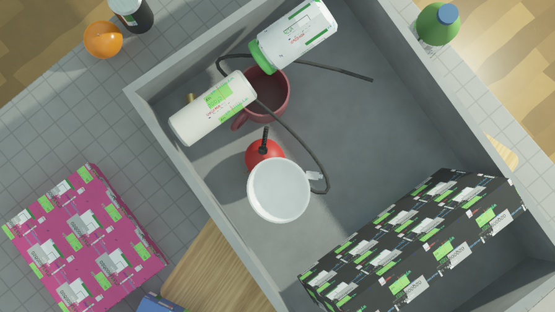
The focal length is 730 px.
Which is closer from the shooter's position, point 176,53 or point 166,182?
point 176,53

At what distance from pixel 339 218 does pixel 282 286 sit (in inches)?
5.81

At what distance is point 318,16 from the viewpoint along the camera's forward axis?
3.490 feet

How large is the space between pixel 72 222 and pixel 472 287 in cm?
67.1

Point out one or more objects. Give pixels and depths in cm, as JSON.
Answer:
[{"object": "box", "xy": [85, 243], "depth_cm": 117.4}, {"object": "bowl", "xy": [278, 190], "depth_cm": 113.5}, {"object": "jar", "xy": [292, 35], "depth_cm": 107.5}]

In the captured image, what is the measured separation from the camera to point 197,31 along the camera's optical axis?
125.9cm

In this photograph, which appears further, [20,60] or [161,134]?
[20,60]

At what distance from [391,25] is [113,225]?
0.539 meters

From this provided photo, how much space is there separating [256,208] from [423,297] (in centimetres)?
33.6

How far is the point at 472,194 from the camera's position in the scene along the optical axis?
1.035 meters

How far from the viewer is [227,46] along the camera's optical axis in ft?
3.927

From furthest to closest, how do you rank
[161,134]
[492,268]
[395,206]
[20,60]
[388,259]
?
[20,60]
[492,268]
[395,206]
[161,134]
[388,259]

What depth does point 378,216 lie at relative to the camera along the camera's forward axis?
115.7cm

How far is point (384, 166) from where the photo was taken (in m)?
1.245

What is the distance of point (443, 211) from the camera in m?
1.039

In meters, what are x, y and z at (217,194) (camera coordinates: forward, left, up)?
(1.237, 0.102, -0.064)

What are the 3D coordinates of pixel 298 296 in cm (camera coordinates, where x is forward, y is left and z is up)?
(122.8, -3.5, -23.6)

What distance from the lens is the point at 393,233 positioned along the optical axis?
1.070m
